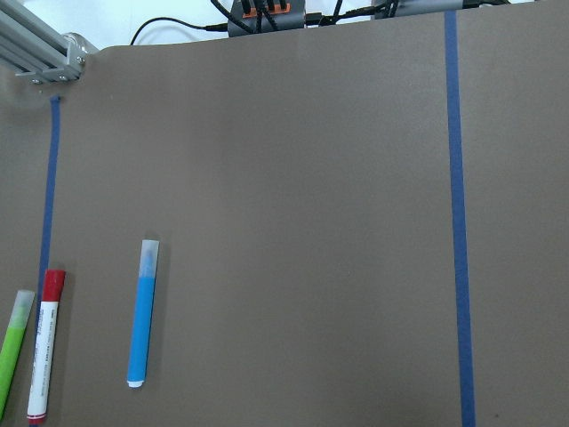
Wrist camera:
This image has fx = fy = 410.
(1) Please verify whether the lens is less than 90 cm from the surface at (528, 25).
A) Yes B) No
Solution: A
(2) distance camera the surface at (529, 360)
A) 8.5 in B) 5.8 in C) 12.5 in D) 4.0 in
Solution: C
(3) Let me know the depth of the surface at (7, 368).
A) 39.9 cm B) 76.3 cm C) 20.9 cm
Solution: A
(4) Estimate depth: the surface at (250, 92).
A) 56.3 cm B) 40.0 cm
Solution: B
